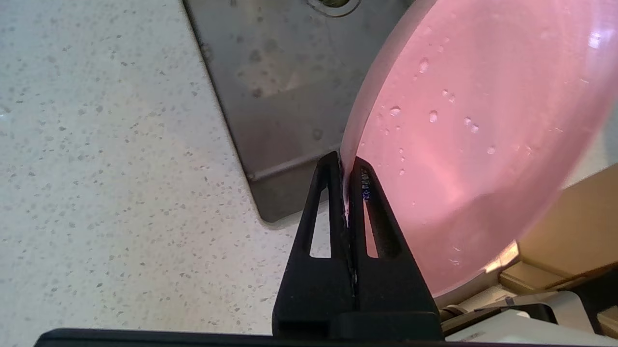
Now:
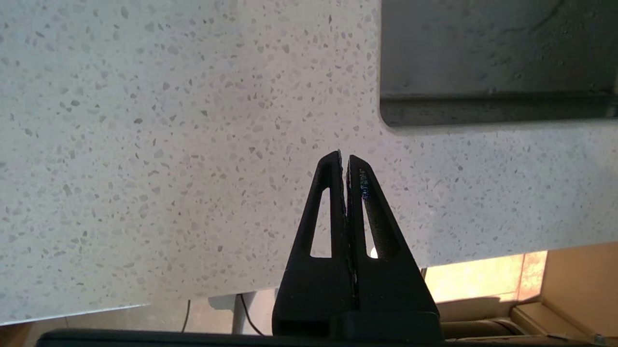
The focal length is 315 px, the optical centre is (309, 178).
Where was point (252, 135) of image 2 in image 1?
[181, 263]
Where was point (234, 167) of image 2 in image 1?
[175, 287]
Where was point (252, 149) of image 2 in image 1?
[184, 271]
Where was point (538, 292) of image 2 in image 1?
[516, 252]
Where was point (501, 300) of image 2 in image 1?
[487, 270]
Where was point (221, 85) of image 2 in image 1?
[149, 240]
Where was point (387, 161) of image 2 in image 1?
[280, 245]
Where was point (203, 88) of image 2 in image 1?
[138, 246]
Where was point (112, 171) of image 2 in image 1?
[92, 319]
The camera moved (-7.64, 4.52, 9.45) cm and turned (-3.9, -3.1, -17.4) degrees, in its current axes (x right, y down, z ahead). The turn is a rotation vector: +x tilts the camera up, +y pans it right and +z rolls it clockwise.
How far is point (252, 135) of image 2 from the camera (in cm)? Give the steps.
Match in image 1: (181, 263)
Lens distortion: small
With the camera's turn undone = (181, 263) rotated by (3.9, 3.1, 17.4) degrees = (186, 201)
Parallax in x = 186 − 252 = -66 px
Pixels from centre = 186 − 309 = -123 px
Depth = (focal length × move right − pixels from centre × move ahead) ÷ parallax = (315 × (-7.64) − (-123) × 9.45) ÷ (-66) = (-2406.6 − (-1162.35)) ÷ (-66) = -1244.25 ÷ (-66) = 18.9 cm
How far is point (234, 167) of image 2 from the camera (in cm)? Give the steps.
Match in image 1: (175, 287)
Lens distortion: small
With the camera's turn undone = (175, 287) rotated by (3.9, 3.1, 17.4) degrees = (174, 221)
Parallax in x = 174 − 234 = -60 px
Pixels from centre = 174 − 309 = -135 px
Depth = (focal length × move right − pixels from centre × move ahead) ÷ parallax = (315 × (-7.64) − (-135) × 9.45) ÷ (-60) = (-2406.6 − (-1275.75)) ÷ (-60) = -1130.85 ÷ (-60) = 18.8 cm
